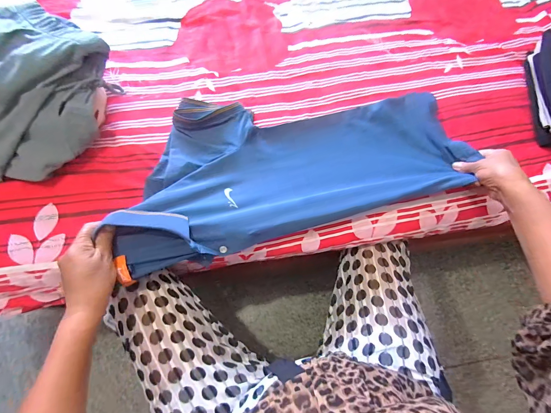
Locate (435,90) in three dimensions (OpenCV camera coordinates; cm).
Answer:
(34.8, -25.3, 58.2)

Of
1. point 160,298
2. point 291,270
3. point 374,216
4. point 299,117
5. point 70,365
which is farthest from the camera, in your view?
point 291,270

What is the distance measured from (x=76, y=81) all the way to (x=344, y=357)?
61.6 cm

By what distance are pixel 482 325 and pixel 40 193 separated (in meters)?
1.206

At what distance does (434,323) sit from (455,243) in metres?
0.287

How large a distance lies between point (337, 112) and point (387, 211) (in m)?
0.230

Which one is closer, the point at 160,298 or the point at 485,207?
the point at 160,298

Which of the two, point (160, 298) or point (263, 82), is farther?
point (263, 82)

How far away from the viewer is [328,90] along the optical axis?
0.572 meters

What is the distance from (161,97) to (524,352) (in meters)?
0.722

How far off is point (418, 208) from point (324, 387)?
1.186 feet

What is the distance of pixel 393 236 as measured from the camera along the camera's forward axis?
19.91 inches

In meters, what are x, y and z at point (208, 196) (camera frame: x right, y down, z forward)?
(-0.116, -0.017, 0.456)

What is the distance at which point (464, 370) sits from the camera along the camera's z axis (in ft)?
2.708

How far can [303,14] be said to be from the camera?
0.673 m

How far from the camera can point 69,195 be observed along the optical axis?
0.476 meters

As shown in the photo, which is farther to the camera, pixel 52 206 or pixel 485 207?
pixel 485 207

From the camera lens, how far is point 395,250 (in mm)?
528

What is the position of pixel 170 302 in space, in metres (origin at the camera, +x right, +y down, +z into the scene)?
(-0.170, 0.155, 0.434)

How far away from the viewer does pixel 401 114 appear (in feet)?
1.799

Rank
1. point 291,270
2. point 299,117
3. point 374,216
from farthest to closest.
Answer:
1. point 291,270
2. point 299,117
3. point 374,216

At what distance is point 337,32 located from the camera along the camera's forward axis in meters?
0.629

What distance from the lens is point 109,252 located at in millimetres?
379
